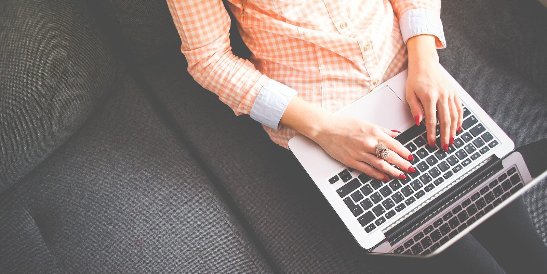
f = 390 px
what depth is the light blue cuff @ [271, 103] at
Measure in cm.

65.8 centimetres

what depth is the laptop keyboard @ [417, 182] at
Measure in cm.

62.3 centimetres

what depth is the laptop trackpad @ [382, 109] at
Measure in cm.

66.8 centimetres

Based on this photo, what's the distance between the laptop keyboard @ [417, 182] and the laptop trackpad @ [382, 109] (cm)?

13.5 centimetres

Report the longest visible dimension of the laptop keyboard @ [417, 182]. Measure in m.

0.255 metres

